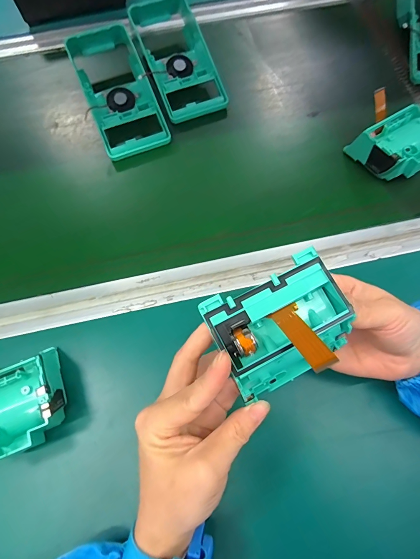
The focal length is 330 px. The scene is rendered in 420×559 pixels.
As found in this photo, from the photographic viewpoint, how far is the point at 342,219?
0.348 m

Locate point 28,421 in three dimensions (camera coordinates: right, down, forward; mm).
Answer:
(-140, 110, 252)

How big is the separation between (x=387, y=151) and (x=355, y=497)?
1.122 ft

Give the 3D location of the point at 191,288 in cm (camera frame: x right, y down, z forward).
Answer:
(-1.8, 1.0, 32.4)

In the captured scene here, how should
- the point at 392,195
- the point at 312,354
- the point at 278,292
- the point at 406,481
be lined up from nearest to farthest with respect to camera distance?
the point at 312,354, the point at 278,292, the point at 406,481, the point at 392,195

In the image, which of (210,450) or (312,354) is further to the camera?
(210,450)

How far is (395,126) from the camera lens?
0.356 m

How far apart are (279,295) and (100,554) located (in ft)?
0.698

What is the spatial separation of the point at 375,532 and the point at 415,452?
0.079 m

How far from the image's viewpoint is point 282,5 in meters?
0.530

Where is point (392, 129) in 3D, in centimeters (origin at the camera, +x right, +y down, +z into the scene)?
(19.9, -16.3, 35.5)

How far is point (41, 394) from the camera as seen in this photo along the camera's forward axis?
252 millimetres

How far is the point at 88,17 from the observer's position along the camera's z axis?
53.4cm

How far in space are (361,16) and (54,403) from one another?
65.5cm

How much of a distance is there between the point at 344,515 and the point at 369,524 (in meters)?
0.021

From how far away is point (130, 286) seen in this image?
1.078ft

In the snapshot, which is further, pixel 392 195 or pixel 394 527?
pixel 392 195

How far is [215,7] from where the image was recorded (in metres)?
0.516

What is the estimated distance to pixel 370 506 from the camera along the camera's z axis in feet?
0.927

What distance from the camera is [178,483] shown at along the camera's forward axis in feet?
0.574

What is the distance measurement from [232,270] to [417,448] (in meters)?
0.234

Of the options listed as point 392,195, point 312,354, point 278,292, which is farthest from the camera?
point 392,195
